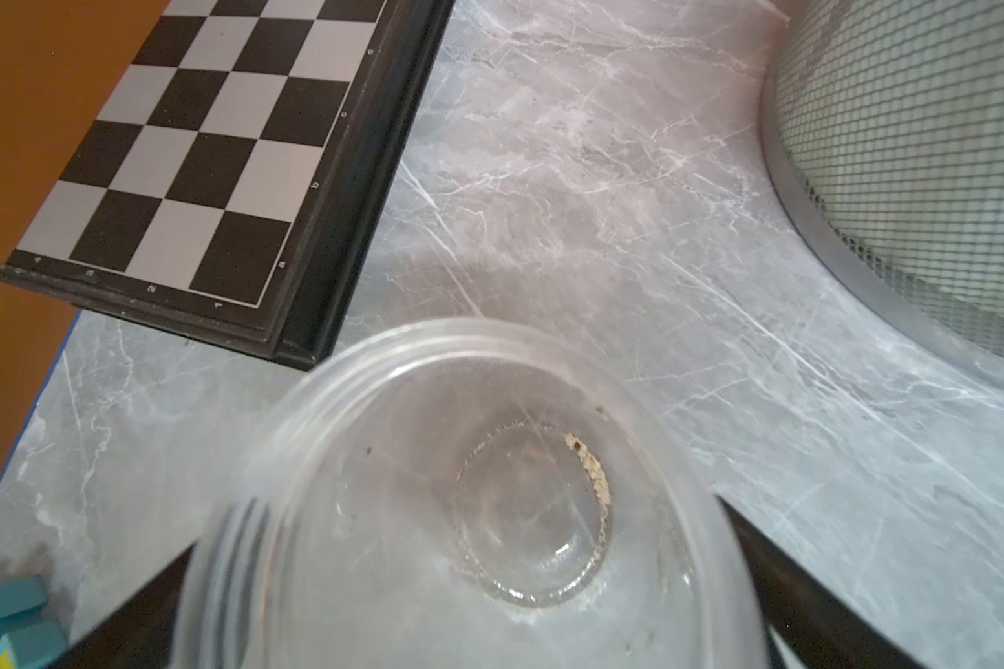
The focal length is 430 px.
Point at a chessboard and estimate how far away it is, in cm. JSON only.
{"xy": [202, 228], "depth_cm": 19.1}
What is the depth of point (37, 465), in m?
0.205
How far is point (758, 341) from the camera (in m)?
0.168
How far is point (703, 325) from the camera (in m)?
0.174
